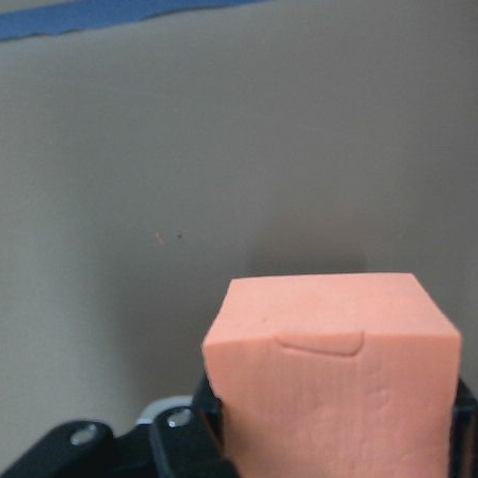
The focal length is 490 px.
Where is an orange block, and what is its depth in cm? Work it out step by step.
Location: (331, 368)
Edges: (213, 389), (455, 389)
Size in pixels = 455 - 213 = 242 px
True size ~ 5.5 cm
Depth = focal length * true size / size in pixels = 490 * 5.5 / 242 = 11.1 cm
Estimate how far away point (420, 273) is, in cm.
17.9
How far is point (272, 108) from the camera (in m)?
0.170
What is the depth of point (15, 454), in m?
0.205
